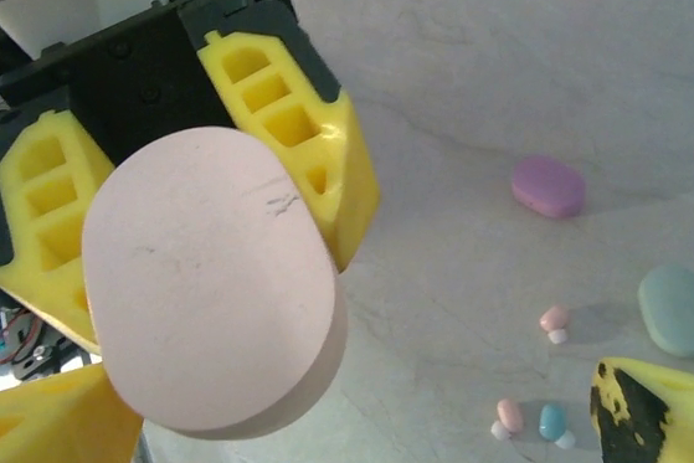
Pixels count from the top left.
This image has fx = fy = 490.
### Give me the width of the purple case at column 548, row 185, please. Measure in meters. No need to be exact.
0.06

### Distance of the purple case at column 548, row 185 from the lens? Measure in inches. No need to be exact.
15

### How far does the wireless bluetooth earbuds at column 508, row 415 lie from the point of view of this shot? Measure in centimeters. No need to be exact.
32

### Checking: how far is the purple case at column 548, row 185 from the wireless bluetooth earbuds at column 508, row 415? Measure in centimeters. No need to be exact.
18

